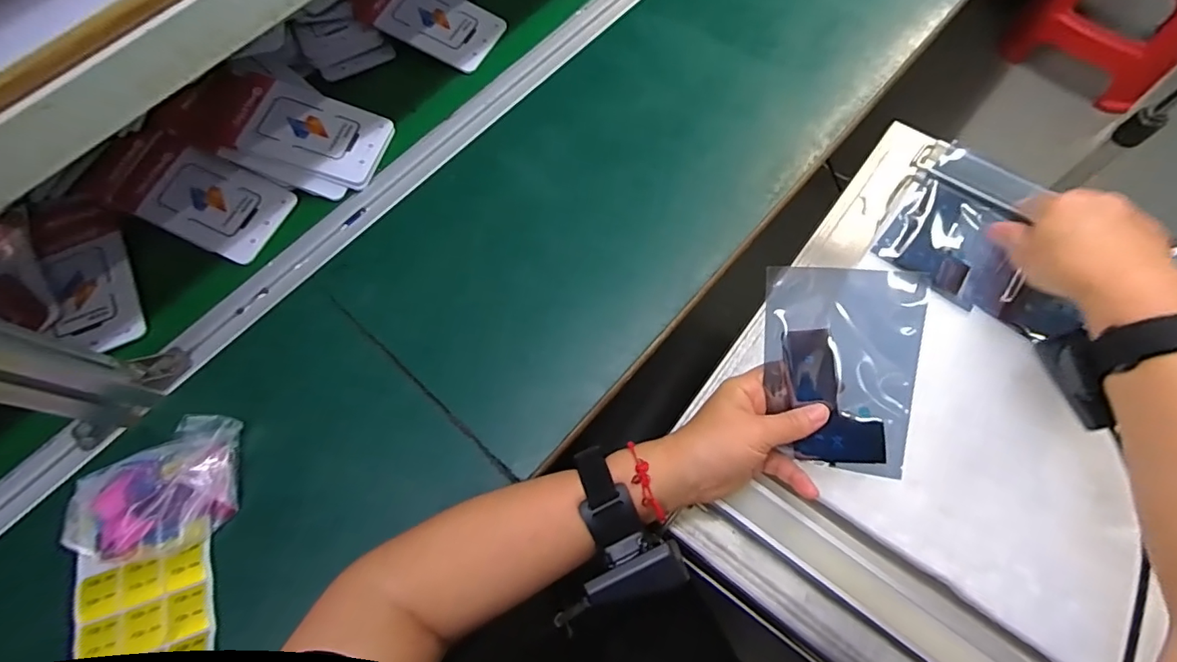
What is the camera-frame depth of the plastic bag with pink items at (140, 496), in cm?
40.1
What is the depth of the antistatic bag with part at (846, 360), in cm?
35.3
